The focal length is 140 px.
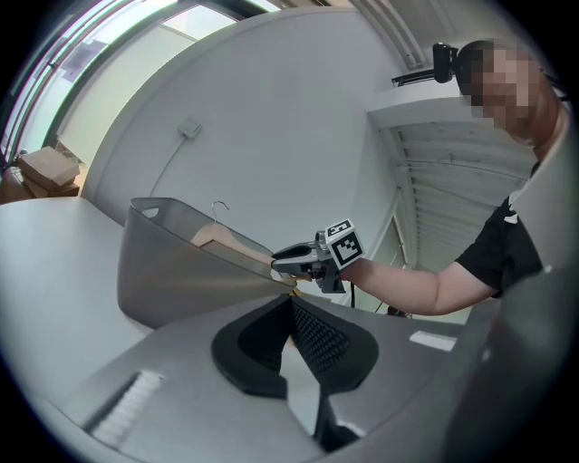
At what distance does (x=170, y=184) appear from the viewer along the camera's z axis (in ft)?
1.59

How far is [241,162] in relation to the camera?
0.62 meters

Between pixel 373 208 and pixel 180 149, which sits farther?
pixel 373 208

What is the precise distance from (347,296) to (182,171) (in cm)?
194.8

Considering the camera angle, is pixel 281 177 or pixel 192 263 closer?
pixel 192 263

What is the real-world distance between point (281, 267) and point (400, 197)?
2307 millimetres

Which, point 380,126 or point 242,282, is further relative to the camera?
point 380,126

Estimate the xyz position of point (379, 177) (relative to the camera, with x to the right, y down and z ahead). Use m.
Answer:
(0.980, -0.593, 1.277)

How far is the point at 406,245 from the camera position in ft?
9.42

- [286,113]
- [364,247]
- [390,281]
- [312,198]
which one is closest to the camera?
[390,281]

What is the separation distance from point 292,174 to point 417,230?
10.795 ft

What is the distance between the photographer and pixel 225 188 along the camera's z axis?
2.023 ft

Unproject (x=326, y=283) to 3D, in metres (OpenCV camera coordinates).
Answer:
(0.080, 0.112, 0.281)

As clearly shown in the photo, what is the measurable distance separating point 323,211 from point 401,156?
1364 mm

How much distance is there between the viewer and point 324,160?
0.86 meters

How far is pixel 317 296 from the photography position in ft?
4.05

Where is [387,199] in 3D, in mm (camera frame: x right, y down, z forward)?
(1257, -406, 1514)

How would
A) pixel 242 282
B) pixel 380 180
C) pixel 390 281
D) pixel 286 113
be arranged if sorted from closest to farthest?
pixel 242 282 → pixel 390 281 → pixel 286 113 → pixel 380 180

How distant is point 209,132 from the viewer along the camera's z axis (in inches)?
19.72

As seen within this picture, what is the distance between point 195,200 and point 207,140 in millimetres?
289

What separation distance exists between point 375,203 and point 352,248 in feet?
4.75

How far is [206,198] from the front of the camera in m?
0.58

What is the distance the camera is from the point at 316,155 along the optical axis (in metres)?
0.82
